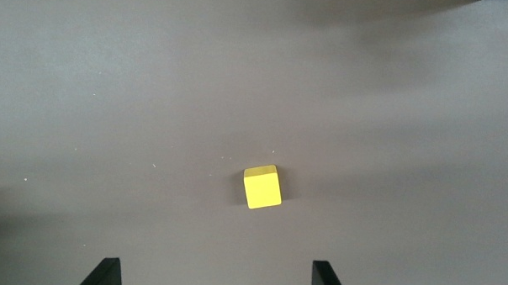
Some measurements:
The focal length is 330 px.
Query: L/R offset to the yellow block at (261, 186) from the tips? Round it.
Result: Looks like 0.04 m to the right.
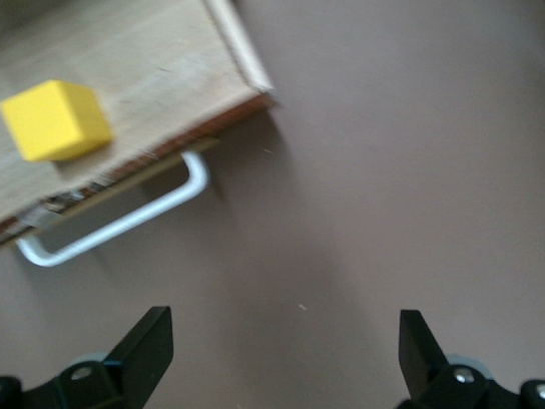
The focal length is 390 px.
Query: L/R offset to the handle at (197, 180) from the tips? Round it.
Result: Looks like 0.09 m to the left.
